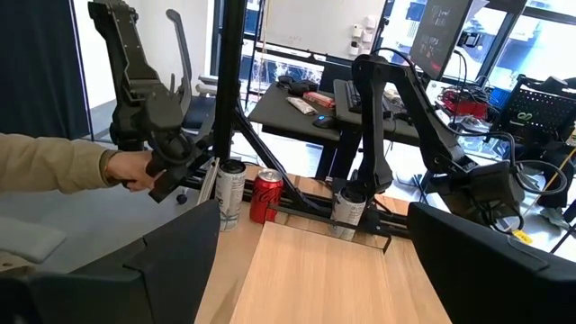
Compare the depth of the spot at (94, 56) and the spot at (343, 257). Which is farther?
spot at (94, 56)
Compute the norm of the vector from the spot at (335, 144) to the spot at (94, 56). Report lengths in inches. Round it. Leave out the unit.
96
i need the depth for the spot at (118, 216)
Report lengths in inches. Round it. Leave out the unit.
70
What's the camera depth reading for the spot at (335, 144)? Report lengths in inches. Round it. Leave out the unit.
43
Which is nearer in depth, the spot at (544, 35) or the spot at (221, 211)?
spot at (221, 211)
